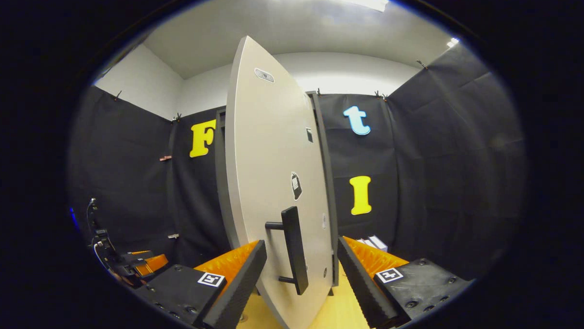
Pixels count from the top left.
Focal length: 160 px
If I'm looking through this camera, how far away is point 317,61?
Seen from the camera, point 317,61 lies at a depth of 132.8 centimeters.
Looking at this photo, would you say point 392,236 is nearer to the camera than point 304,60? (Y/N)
Y.
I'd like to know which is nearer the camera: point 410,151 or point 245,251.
In the depth comparison of point 410,151 and point 245,251, the closer one is point 245,251.
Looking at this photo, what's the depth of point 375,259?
From the viewpoint of this photo, point 375,259 is 8.0 centimeters away.
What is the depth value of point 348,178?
The distance from the camera to point 348,178 is 104.9 centimeters.
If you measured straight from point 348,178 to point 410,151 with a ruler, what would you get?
Measured point to point, point 348,178 and point 410,151 are 54.4 centimeters apart.
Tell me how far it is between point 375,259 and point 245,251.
Straight-line distance, point 375,259 to point 245,251: 10.6 centimeters.
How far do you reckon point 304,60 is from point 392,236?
From point 304,60 to point 392,236 it is 214.1 centimeters.
